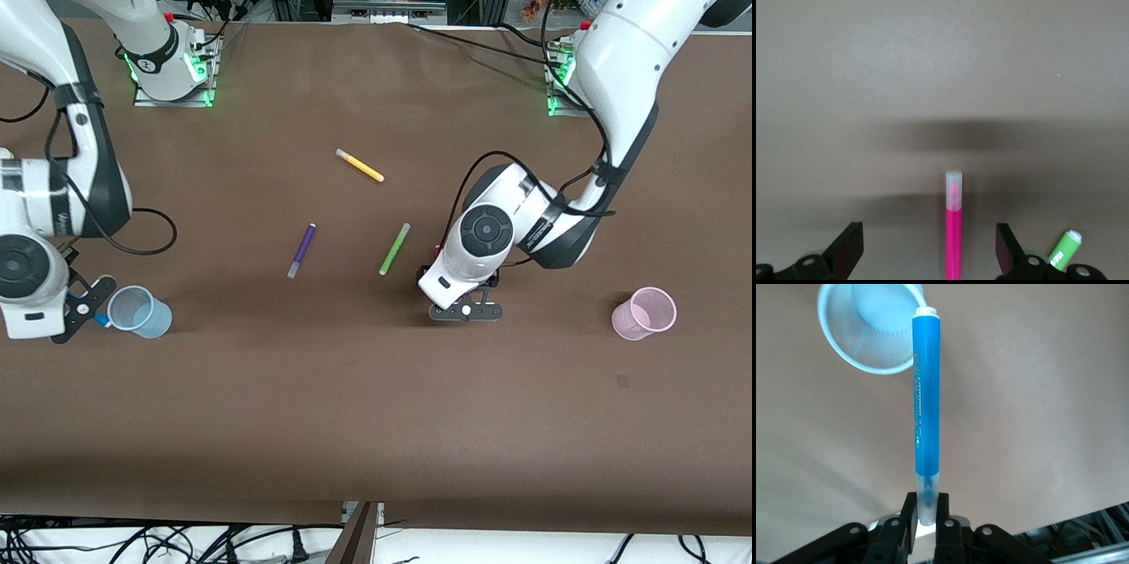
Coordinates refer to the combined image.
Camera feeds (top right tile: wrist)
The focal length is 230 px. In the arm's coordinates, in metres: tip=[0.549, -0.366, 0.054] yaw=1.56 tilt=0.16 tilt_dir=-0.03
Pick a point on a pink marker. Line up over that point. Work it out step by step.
Pink marker: at (953, 234)
Spot straight below the gripper: (934, 191)
Error right in the image ≈ 0.018 m
Error up in the image ≈ -0.042 m
Image right, in the arm's axes = (cos(yaw), sin(yaw)) = (cos(1.56), sin(1.56)) = (0.011, 1.000)
Image up, in the arm's axes = (-sin(yaw), cos(yaw)) = (-1.000, 0.011)
Move = error right × image right + error up × image up = 0.018 × (0.011, 1.000) + (-0.042) × (-1.000, 0.011) = (0.042, 0.018) m
Target = tip + move = (0.549, -0.366) + (0.042, 0.018) = (0.591, -0.348) m
Distance to move = √(0.042² + 0.018²) = 0.046 m
Lined up before the move (within 0.02 m)? 0.046 ≥ 0.02, so no
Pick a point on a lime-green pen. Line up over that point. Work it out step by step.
Lime-green pen: at (1065, 249)
Spot straight below the gripper: (934, 191)
Error right in the image ≈ 0.129 m
Error up in the image ≈ -0.059 m
Image right, in the arm's axes = (cos(yaw), sin(yaw)) = (cos(1.56), sin(1.56)) = (0.011, 1.000)
Image up, in the arm's axes = (-sin(yaw), cos(yaw)) = (-1.000, 0.011)
Move = error right × image right + error up × image up = 0.129 × (0.011, 1.000) + (-0.059) × (-1.000, 0.011) = (0.060, 0.128) m
Target = tip + move = (0.549, -0.366) + (0.060, 0.128) = (0.609, -0.238) m
Distance to move = √(0.060² + 0.128²) = 0.141 m
Lined up before the move (within 0.02 m)? 0.141 ≥ 0.02, so no
